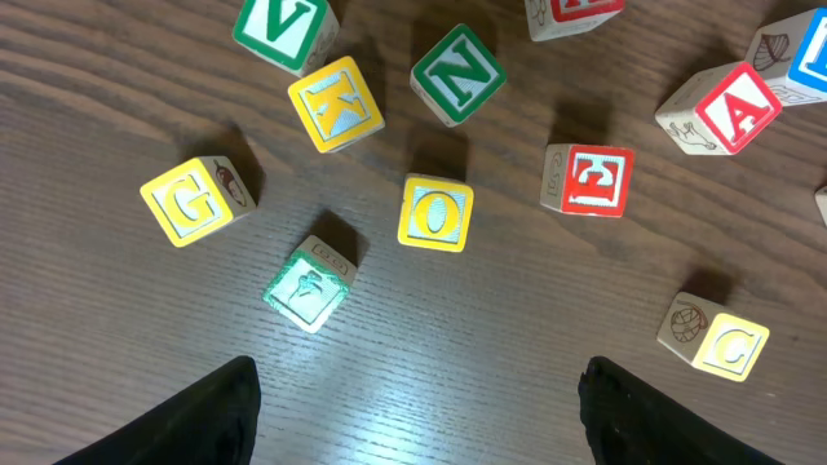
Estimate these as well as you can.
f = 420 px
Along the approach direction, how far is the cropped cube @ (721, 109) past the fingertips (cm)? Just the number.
11
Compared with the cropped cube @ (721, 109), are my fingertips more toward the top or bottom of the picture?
bottom
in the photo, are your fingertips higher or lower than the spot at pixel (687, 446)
higher
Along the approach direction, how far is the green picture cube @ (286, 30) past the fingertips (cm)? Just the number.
11
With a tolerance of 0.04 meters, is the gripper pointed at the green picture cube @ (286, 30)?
no
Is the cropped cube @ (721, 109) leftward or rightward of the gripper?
right
